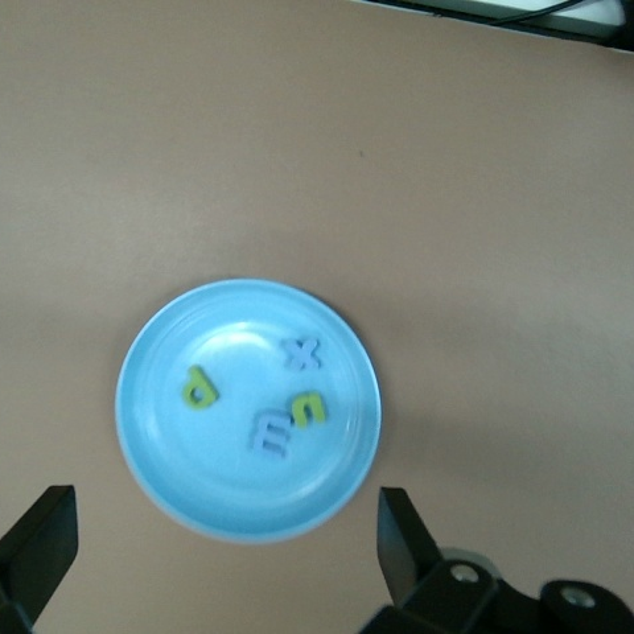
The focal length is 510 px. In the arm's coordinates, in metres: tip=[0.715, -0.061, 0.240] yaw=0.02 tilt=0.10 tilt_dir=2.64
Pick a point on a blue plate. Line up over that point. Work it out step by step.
Blue plate: at (247, 410)
Going straight down, the gripper lands at: (273, 390)
Error right in the picture: about -0.020 m
Error up in the picture: about -0.016 m
Picture right, in the arm's axes = (cos(yaw), sin(yaw)) = (cos(0.02), sin(0.02)) = (1.000, 0.020)
Picture up, in the arm's axes = (-sin(yaw), cos(yaw)) = (-0.020, 1.000)
Move = error right * picture right + error up * picture up = -0.020 * (1.000, 0.020) + (-0.016) * (-0.020, 1.000) = (-0.020, -0.016) m
Target = tip + move = (0.715, -0.061) + (-0.020, -0.016) = (0.695, -0.077) m
Length of the move = sqrt((-0.020)^2 + (-0.016)^2) = 0.026 m
Lined up to begin with (within 0.02 m)? 0.026 >= 0.02, so no
